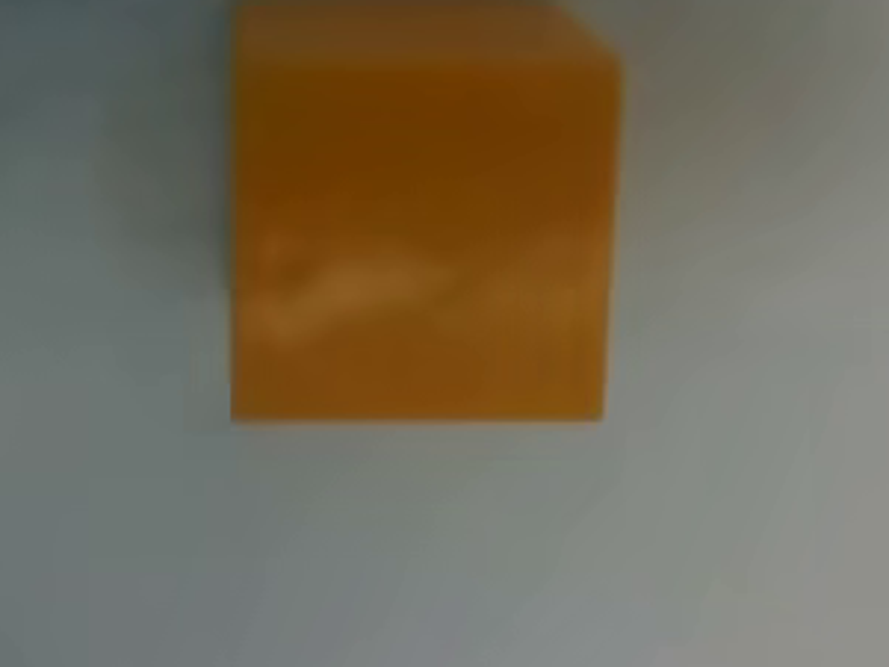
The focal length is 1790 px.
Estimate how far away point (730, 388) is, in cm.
23.0
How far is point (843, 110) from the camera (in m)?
0.22
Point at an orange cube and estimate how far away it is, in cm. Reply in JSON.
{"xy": [423, 208], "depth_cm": 18.3}
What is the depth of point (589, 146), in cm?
18.3
